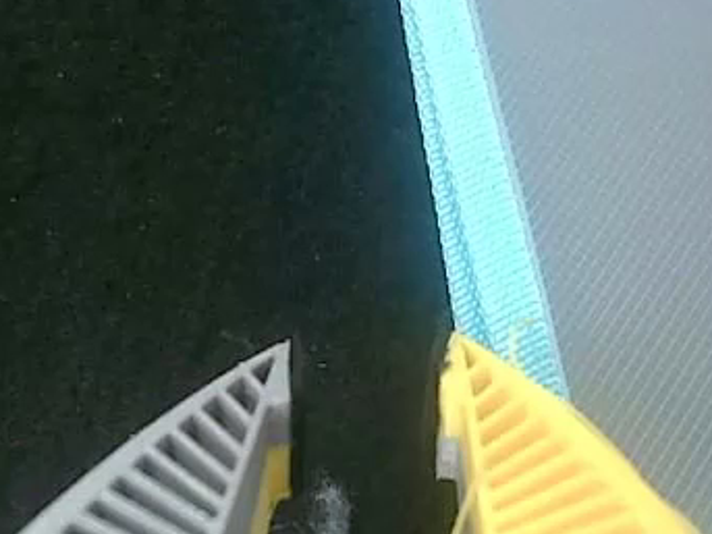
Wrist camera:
Operator: Estimate, in the real 3D scene, the distance from pixel <380, 335> to pixel <260, 229>.
Robot: 1.2in
Operator: camera to pixel <594, 360> distance pls
Robot: 6.4in
Operator: How much distance separates the camera from pixel <360, 528>?
Robot: 6.6in
Operator: If I'm looking through this camera, how far away is pixel <380, 335>?
Robot: 7.0in
Operator: Tell me the distance from the viewpoint to pixel <216, 335>.
Robot: 7.1in
Operator: Work out which of pixel <266, 418> and pixel <378, 424> is closer to the camera.
Robot: pixel <266, 418>
